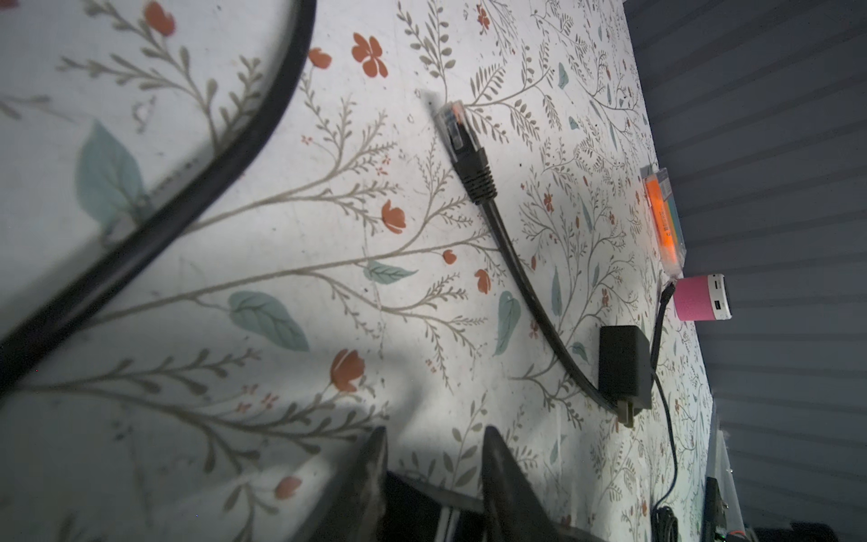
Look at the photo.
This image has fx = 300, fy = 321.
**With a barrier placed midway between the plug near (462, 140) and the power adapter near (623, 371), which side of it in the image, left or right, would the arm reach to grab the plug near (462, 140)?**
Left.

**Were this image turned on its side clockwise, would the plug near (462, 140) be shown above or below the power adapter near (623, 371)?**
Above.

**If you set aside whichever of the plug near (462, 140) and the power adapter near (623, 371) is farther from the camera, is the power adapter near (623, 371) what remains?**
No.

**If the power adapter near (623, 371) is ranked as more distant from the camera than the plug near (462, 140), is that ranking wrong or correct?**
Correct.

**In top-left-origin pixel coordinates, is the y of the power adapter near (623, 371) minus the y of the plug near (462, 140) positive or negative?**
Positive.

